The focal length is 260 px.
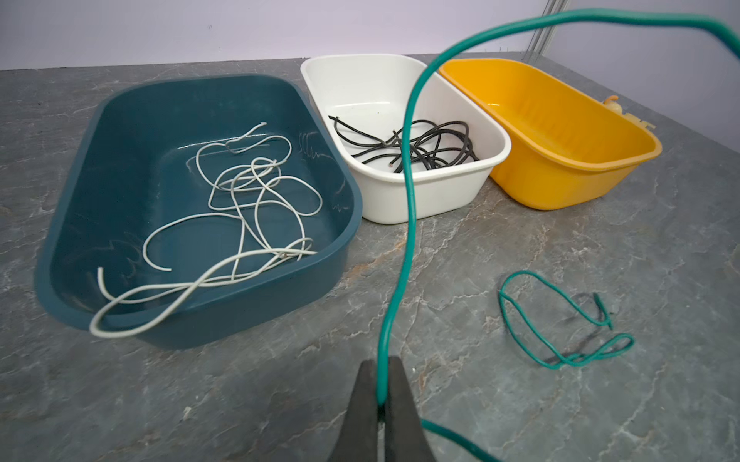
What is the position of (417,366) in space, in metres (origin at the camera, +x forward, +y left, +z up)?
(0.172, -0.028, -0.086)

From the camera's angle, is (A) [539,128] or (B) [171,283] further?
(A) [539,128]

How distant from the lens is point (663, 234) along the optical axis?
278mm

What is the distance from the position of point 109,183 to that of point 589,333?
37.1 centimetres

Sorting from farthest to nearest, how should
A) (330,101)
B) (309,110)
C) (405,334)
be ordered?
1. (330,101)
2. (309,110)
3. (405,334)

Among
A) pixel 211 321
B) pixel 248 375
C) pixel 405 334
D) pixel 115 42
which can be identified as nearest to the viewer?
pixel 211 321

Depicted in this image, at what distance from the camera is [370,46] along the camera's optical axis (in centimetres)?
56.6

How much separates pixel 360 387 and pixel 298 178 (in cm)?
22.7

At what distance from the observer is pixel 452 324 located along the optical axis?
19.3 centimetres

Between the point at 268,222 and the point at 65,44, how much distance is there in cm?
48.6

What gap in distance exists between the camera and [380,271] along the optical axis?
0.215 metres

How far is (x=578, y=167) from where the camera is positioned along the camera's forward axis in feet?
0.732

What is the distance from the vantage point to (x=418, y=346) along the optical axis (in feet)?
0.593

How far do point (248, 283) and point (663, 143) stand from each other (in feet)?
2.019

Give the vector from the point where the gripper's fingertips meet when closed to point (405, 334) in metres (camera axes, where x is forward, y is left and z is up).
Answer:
(0.091, -0.023, -0.020)

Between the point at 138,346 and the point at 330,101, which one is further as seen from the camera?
the point at 330,101

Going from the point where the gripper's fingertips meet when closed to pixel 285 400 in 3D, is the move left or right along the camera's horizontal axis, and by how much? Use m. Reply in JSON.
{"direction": "left", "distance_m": 0.053}

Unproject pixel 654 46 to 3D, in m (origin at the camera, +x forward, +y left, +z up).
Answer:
(0.507, -0.545, 0.331)

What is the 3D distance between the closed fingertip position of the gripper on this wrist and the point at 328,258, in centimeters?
6.5

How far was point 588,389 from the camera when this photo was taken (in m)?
0.173

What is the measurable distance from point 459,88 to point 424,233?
0.176m

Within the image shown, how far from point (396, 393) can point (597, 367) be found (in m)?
0.193

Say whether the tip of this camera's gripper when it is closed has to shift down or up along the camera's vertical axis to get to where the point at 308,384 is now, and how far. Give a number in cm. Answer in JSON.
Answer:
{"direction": "down", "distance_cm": 4.0}

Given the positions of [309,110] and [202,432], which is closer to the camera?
[202,432]

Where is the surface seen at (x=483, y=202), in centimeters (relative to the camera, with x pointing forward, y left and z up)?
(28.3, -11.8, 2.6)

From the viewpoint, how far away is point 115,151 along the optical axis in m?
0.207

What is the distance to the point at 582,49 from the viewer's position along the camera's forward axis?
0.621 metres
